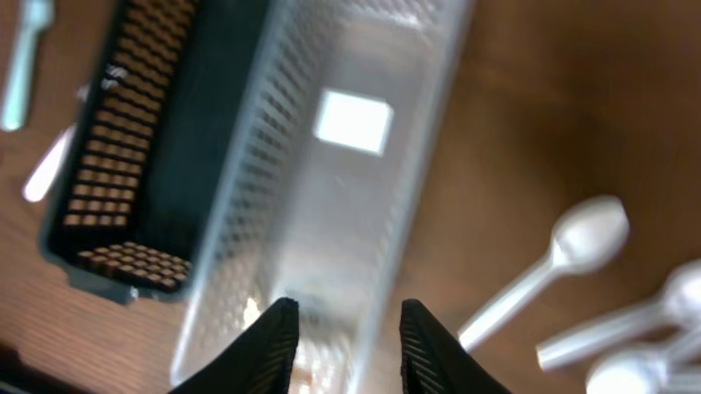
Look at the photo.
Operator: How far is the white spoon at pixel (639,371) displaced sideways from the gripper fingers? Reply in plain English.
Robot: Centering the tool tip on the white spoon at pixel (639,371) calls for a sideways translation of 9.1 in right.
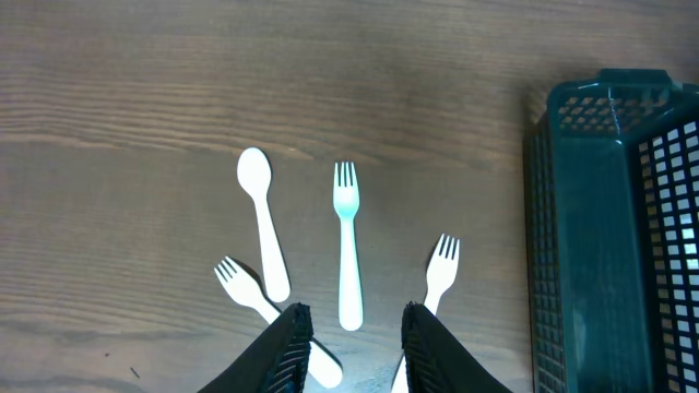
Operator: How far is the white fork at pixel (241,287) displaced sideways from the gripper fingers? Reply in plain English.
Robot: Centering the tool tip on the white fork at pixel (241,287) calls for a sideways translation of 4.2 in left.
